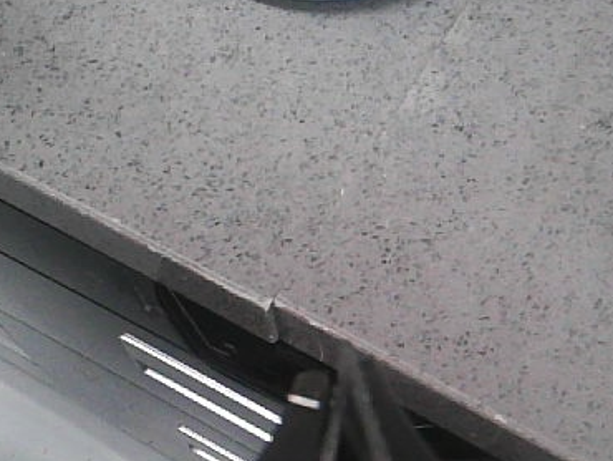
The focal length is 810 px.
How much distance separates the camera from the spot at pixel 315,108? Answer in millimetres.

367mm

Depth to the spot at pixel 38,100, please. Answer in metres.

0.374m

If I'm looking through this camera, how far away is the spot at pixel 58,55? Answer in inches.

15.2in

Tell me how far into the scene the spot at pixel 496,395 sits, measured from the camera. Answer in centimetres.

30.1cm

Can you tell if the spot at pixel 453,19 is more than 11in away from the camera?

yes

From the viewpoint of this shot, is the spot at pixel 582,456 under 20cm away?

no

